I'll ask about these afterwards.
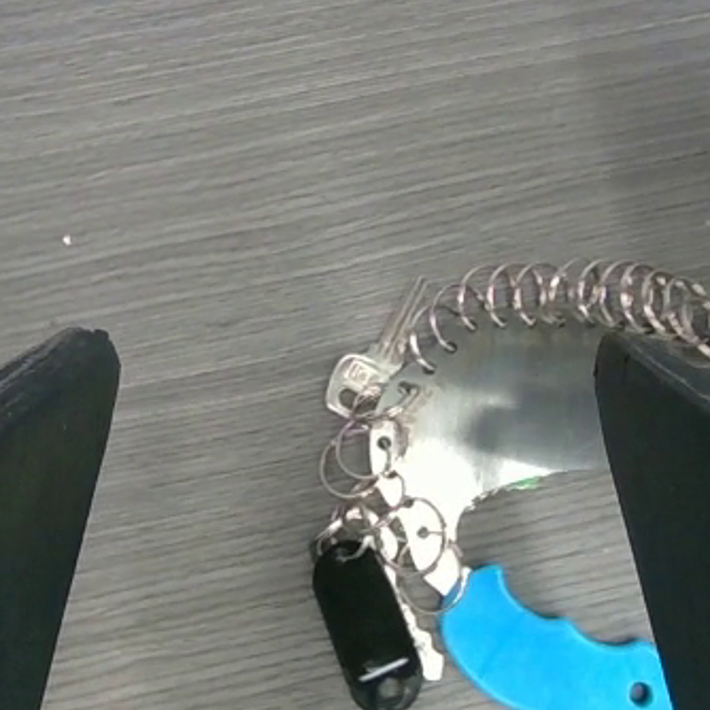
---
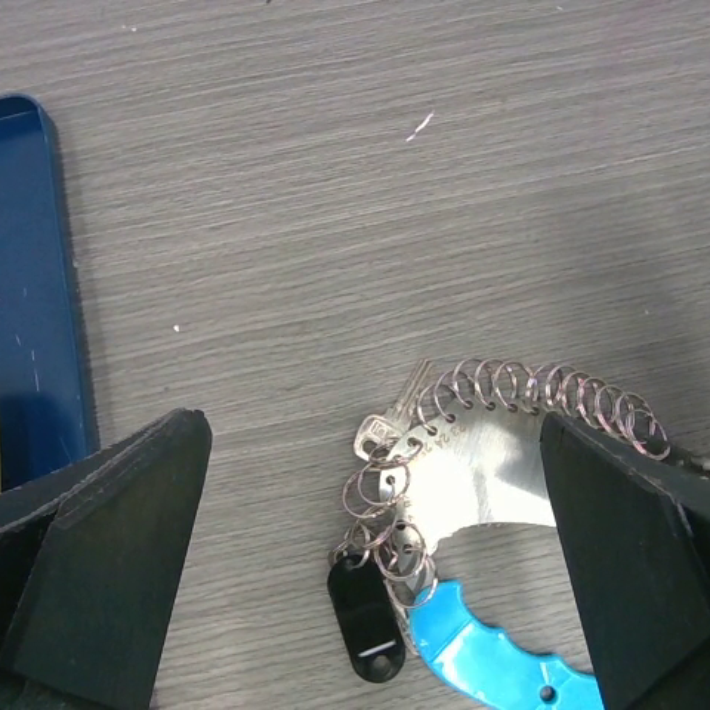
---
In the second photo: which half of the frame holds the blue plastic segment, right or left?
right
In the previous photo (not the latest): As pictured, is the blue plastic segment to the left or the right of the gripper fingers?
right
